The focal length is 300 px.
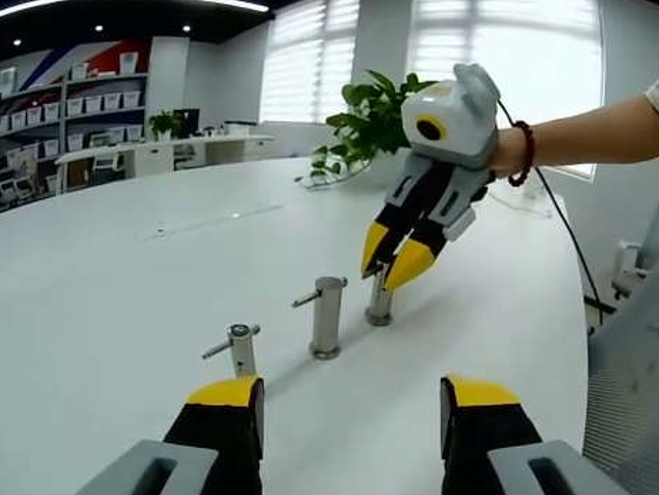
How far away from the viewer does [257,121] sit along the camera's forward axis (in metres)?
4.160

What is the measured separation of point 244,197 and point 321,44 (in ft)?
11.087

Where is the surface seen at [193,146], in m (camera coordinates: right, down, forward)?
(-2.042, -1.497, 3.984)

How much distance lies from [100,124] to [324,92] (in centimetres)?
361.0

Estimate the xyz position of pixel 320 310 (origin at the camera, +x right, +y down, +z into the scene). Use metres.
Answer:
(-0.007, 0.045, 0.215)

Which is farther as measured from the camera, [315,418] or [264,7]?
[264,7]

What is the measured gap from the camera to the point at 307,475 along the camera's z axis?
0.134 meters

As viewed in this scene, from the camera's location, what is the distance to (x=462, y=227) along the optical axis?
230 millimetres

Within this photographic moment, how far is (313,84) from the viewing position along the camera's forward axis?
3320mm

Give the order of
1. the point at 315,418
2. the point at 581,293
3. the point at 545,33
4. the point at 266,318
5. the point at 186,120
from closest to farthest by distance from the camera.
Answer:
the point at 315,418 → the point at 266,318 → the point at 581,293 → the point at 545,33 → the point at 186,120

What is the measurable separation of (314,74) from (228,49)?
251.6 centimetres

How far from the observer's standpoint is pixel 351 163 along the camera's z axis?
812mm

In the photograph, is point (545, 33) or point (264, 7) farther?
point (264, 7)

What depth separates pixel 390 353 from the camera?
238 mm

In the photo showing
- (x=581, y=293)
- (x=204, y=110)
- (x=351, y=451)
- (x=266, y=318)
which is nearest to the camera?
(x=351, y=451)

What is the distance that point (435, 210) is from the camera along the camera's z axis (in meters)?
0.237

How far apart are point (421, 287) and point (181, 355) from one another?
0.269m

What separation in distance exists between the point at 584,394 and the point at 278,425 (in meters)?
0.258

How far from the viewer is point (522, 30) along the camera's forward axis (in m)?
1.569

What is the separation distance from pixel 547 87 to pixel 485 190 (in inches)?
92.98

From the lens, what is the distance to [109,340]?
20.8 cm

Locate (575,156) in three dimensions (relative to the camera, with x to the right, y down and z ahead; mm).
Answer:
(246, -93, 218)
